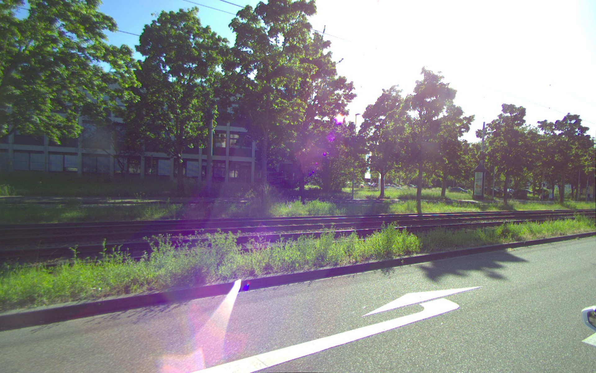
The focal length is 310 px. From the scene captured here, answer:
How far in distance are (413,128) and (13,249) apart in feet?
72.4

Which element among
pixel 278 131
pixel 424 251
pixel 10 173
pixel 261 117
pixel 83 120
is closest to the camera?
pixel 424 251

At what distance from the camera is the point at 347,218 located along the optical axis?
14.4 metres

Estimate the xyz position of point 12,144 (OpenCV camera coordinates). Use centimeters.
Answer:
(-3443, -507, 3658)

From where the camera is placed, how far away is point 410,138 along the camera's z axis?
1936 cm

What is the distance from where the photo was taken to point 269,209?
14291 millimetres

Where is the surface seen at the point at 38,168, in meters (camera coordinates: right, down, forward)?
(-27.48, -2.06, 32.06)

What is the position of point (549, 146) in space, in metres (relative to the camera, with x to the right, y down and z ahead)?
(25.80, -4.23, 31.63)

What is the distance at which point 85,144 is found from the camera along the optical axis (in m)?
34.3

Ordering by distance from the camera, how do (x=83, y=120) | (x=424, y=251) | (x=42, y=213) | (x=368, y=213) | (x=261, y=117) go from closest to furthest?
(x=424, y=251), (x=42, y=213), (x=261, y=117), (x=368, y=213), (x=83, y=120)

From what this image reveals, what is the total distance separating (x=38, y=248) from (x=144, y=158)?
121ft

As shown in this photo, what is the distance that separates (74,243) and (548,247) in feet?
39.1

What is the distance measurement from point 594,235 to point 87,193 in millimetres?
27172

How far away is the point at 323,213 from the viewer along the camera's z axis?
14.9 metres

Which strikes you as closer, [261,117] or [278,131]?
[261,117]

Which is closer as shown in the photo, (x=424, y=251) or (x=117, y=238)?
(x=424, y=251)

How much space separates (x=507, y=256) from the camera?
6.88 meters

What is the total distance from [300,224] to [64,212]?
8.26 m

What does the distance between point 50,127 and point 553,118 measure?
46.1 m

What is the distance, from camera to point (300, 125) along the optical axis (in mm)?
27589

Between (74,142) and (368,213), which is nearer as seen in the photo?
(368,213)

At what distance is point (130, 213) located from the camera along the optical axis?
37.1 ft

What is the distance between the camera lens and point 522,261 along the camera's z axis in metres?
6.39
